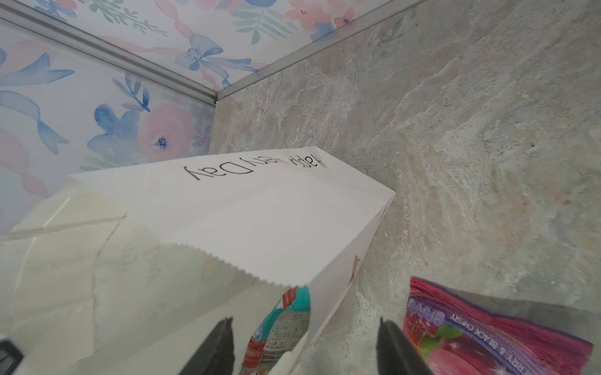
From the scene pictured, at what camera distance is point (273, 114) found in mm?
526

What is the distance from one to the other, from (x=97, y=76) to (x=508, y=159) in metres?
0.72

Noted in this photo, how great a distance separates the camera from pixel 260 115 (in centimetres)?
55.5

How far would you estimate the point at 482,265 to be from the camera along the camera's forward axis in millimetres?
258

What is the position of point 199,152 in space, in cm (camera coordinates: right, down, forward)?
(-25.8, -8.7, 75.0)

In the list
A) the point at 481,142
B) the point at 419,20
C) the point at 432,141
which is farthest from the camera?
the point at 419,20

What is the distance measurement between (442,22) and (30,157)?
2.252 ft

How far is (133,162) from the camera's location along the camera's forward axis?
0.64 metres

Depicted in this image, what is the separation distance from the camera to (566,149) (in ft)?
0.74

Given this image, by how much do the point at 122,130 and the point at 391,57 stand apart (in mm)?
565

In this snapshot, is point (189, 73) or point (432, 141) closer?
point (432, 141)

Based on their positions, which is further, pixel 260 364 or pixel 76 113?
pixel 76 113

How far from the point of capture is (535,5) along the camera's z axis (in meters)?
0.25

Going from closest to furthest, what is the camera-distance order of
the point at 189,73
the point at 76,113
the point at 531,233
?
1. the point at 531,233
2. the point at 76,113
3. the point at 189,73

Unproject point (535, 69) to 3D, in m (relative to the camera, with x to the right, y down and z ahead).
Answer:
(0.211, -0.099, 0.247)

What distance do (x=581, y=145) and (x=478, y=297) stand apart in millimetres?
143

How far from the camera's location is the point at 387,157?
1.123 ft

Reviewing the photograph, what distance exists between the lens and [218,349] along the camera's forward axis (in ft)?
0.26

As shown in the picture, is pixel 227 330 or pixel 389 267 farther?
pixel 389 267

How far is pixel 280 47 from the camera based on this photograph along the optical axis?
53.3 cm

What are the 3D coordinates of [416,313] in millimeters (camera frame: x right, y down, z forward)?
(110, 111, 277)

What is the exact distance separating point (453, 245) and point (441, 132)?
0.359 ft

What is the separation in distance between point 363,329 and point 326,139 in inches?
9.27
